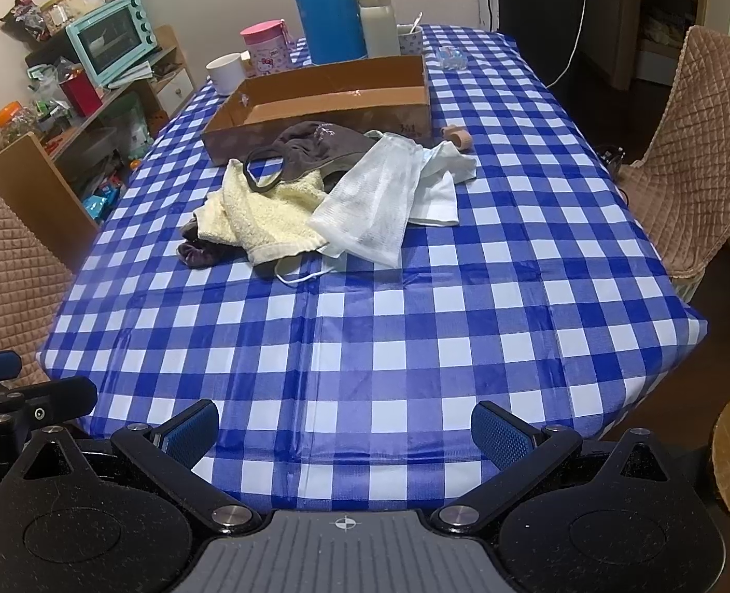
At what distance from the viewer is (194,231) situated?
1.369 feet

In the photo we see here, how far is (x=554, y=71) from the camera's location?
990 mm

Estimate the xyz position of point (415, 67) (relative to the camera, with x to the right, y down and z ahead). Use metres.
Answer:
(0.092, -0.404, 0.593)

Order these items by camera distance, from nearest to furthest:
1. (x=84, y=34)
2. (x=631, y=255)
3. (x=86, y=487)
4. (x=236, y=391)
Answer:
(x=86, y=487)
(x=236, y=391)
(x=631, y=255)
(x=84, y=34)

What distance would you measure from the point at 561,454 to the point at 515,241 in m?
0.343

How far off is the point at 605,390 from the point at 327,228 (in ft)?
0.963

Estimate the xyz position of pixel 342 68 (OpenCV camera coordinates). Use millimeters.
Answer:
(-35, -408, 607)

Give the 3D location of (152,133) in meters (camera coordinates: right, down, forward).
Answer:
(-0.825, -0.652, 1.264)

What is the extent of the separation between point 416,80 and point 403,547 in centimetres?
71.1

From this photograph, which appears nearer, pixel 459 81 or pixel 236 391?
pixel 236 391

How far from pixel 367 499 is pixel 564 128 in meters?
0.575

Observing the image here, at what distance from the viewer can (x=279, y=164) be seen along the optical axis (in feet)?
1.737

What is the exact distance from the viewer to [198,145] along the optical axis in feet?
2.034

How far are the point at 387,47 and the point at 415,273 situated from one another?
1.801 feet

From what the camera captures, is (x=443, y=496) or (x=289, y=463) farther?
(x=289, y=463)

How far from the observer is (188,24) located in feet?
3.852

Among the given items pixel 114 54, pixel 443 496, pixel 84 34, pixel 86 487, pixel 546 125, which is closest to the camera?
pixel 86 487

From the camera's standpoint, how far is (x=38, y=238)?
2.820ft

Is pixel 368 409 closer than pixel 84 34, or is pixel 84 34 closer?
pixel 368 409

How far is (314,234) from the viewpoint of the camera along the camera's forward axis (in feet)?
1.313

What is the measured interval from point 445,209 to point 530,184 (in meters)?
0.125

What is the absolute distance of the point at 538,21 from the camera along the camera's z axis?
87.7 centimetres

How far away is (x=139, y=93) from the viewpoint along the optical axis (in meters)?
1.117
